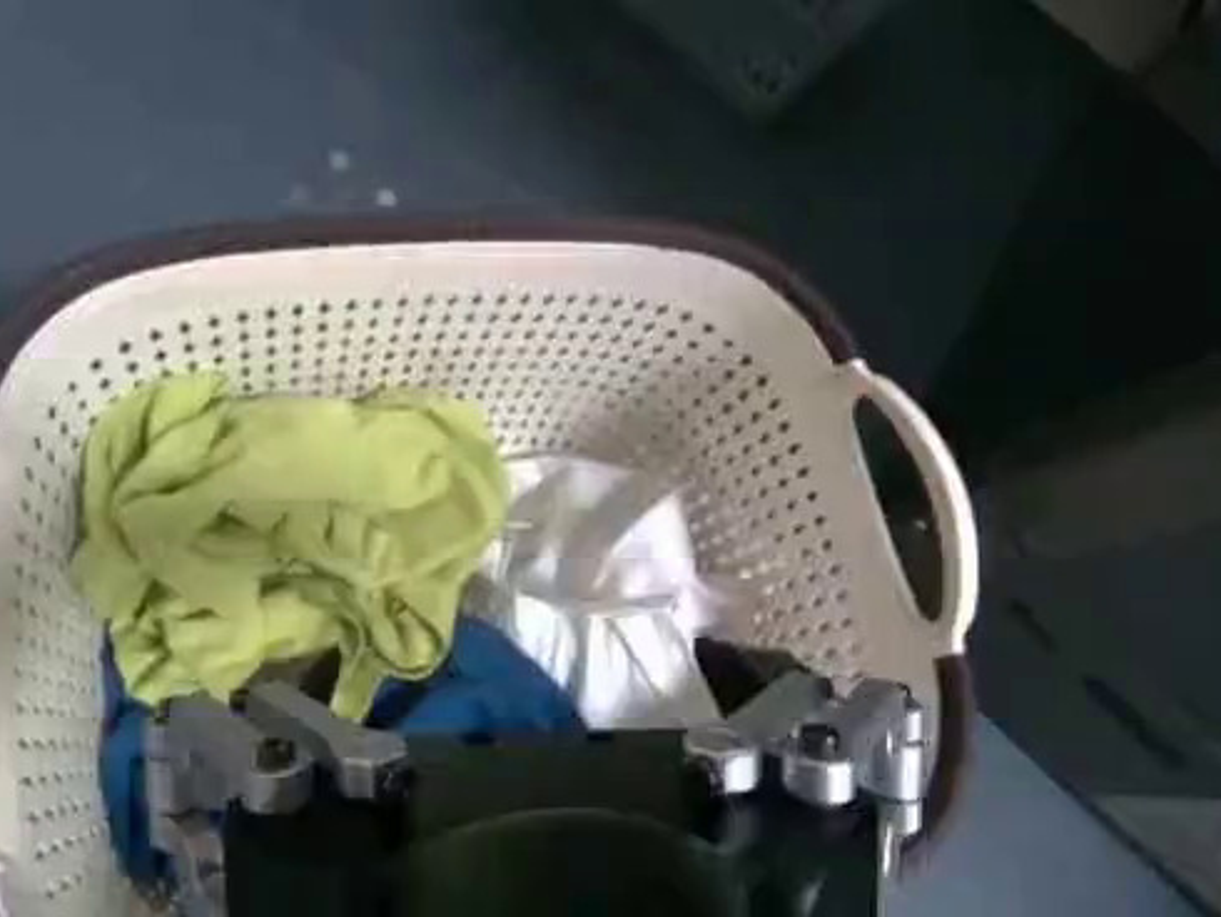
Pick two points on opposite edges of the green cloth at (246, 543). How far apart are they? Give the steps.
Real span ≈ 20.0 cm
Edge pixels: (83, 530), (478, 562)
Span in pixels = √((478 − 83)² + (562 − 530)²) = 396 px
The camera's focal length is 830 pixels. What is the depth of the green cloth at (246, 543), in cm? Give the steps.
Depth = focal length × real span / span in pixels = 830 × 20.0 / 396 = 41.9 cm
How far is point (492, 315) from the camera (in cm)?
41.6
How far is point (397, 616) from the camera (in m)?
0.436
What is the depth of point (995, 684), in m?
0.584
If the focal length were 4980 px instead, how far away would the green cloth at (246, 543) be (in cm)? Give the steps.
Depth = focal length × real span / span in pixels = 4980 × 20.0 / 396 = 251.5 cm
